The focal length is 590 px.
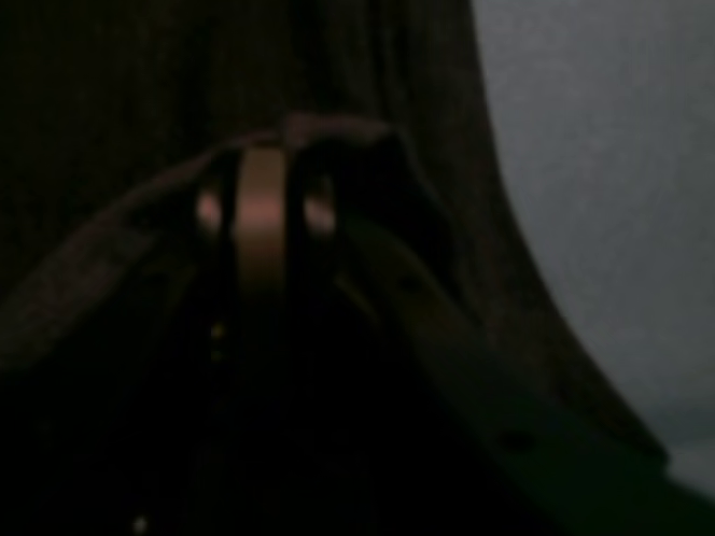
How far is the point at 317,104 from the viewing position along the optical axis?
15.7 cm

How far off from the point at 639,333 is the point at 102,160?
0.475ft

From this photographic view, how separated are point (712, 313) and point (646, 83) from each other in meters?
0.059

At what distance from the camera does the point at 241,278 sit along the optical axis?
92 millimetres

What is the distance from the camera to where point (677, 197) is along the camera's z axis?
15.3 centimetres

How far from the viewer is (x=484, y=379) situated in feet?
0.224

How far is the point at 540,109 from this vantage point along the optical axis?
0.159 meters

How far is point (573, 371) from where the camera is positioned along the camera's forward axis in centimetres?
14.6

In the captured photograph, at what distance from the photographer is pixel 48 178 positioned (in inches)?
6.25

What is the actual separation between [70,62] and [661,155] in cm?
16.9

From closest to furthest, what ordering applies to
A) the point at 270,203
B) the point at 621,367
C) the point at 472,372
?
the point at 472,372
the point at 270,203
the point at 621,367

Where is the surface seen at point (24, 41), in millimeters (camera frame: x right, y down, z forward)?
(-108, -74, 175)

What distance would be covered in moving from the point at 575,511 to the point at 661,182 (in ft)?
0.403

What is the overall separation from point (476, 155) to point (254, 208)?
0.268ft

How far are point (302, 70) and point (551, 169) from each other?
71mm

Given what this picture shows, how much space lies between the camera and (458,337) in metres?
0.075

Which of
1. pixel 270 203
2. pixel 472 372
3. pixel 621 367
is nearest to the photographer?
pixel 472 372

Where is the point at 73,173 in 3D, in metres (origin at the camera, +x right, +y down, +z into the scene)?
(-0.081, -0.027, 0.159)

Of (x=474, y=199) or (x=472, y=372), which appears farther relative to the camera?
(x=474, y=199)

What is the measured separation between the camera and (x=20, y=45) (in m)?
0.174

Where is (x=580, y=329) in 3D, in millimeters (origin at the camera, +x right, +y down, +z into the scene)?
(52, 14, 149)

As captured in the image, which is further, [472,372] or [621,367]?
[621,367]
